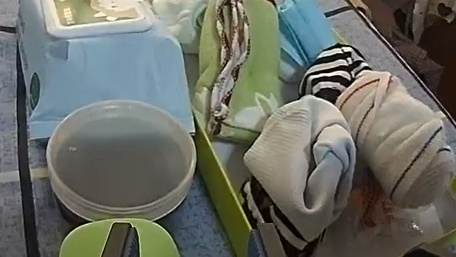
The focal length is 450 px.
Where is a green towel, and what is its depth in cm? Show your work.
Location: (255, 97)
Opposite edges: (199, 58), (278, 68)
Span in pixels = √((278 - 199)² + (68 - 58)²) = 80 px
Physical span ≈ 5.3 cm
Depth = focal length × physical span / span in pixels = 450 × 5.3 / 80 = 29.8 cm
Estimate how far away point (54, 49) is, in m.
0.249
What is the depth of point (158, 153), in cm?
21.3
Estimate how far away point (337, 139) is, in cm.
20.7
